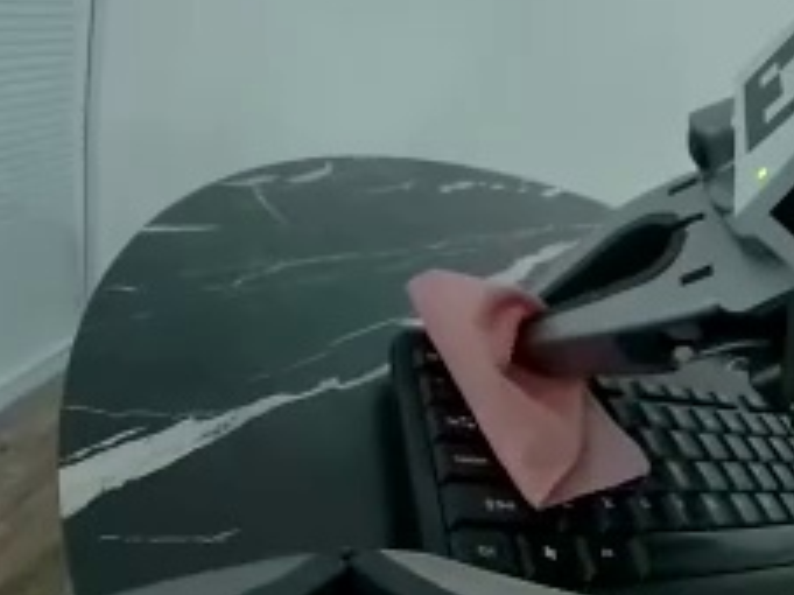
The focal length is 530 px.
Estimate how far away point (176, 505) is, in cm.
17.0
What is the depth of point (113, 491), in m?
0.168
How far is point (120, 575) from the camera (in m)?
0.142
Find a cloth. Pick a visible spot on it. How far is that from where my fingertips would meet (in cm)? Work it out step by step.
Where the fingertips would meet: at (389, 524), depth ≈ 11.0 cm
Cloth: at (550, 439), depth ≈ 19.6 cm
Ahead = object depth - fingertip depth = 19.6 - 11.0 = 8.6 cm
Right of the fingertips ≈ 7.0 cm
Down from the fingertips ≈ 0.9 cm
Distance = sqrt(ahead^2 + right^2 + down^2) = sqrt(8.6^2 + 7.0^2 + 0.9^2) = 11.1 cm
